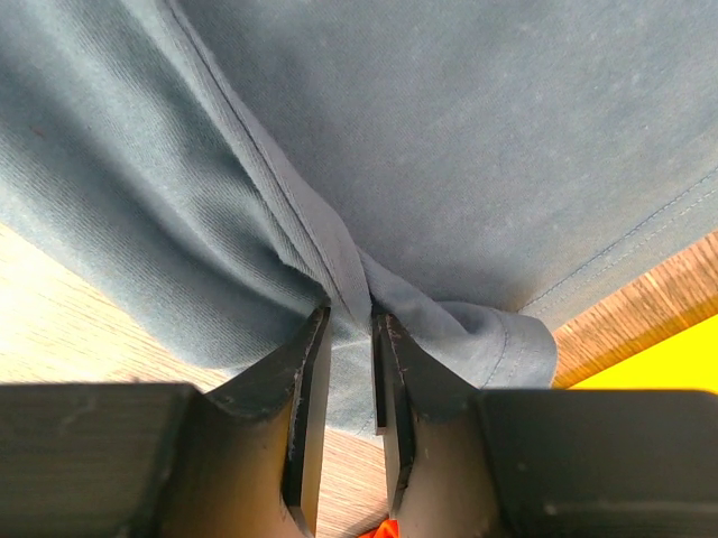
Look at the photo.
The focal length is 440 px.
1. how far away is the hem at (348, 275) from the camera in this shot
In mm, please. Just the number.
142
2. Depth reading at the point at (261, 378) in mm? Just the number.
86
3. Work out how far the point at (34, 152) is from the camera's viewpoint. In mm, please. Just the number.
110
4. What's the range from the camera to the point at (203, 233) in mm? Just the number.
129
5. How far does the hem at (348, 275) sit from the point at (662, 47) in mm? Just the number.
106
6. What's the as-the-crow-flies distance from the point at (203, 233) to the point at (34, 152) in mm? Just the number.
45
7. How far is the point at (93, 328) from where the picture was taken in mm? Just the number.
155
